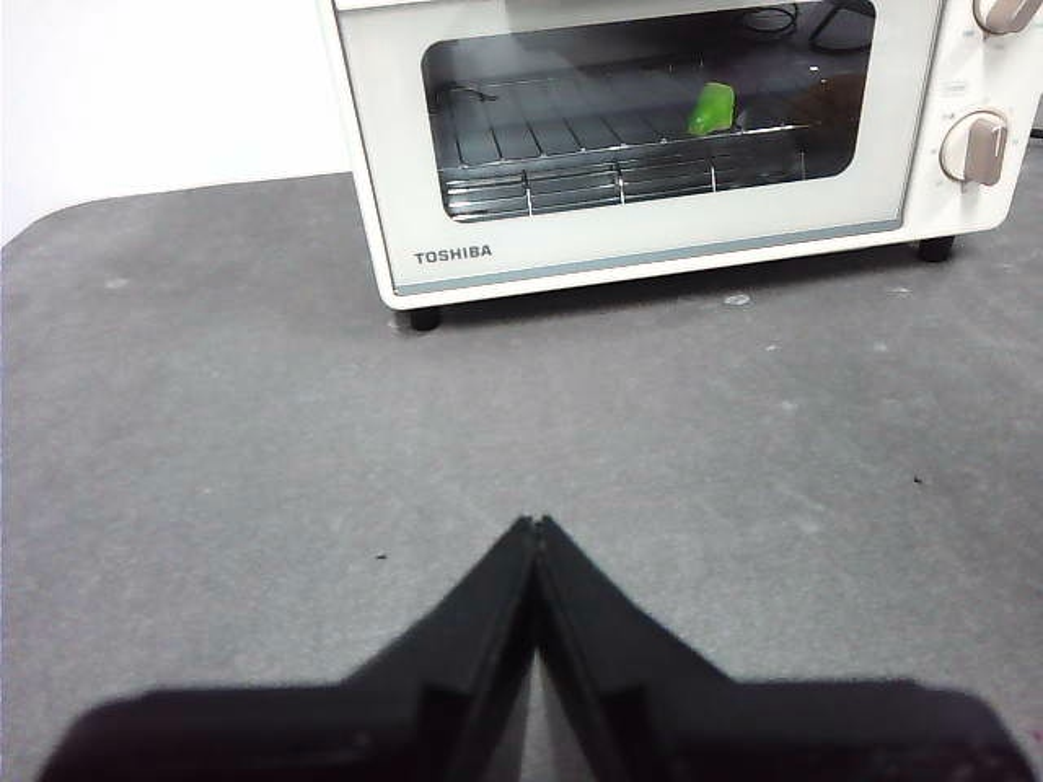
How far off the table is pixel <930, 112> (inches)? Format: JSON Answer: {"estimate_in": 4}
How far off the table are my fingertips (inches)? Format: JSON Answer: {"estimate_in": 5}
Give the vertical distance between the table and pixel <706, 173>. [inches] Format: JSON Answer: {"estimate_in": 3}
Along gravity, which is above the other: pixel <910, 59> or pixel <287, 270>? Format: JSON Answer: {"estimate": "pixel <910, 59>"}
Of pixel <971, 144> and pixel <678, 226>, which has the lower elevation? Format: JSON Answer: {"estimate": "pixel <678, 226>"}
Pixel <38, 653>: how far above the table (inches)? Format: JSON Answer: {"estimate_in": 0}
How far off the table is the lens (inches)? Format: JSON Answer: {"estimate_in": 8}
